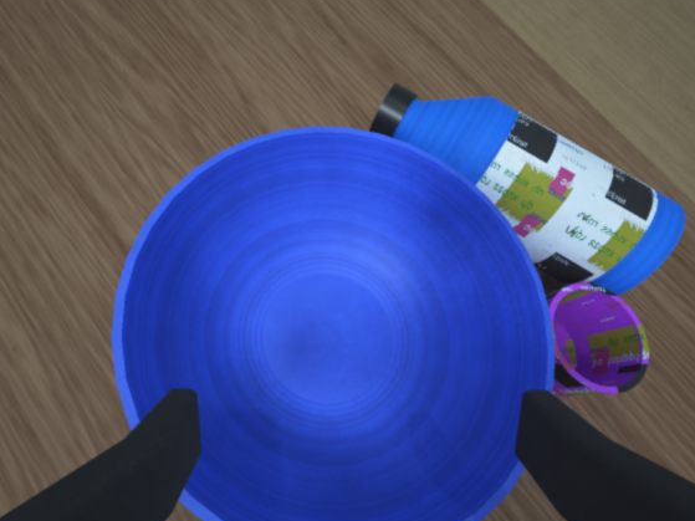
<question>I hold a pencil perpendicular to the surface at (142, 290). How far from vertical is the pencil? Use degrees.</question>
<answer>77°</answer>
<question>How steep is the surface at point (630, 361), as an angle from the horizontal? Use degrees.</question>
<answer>90°</answer>
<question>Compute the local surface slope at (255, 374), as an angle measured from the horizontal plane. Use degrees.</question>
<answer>12°</answer>
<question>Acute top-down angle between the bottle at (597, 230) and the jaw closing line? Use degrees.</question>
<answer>30°</answer>
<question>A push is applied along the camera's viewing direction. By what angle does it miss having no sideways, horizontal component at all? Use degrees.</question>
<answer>26°</answer>
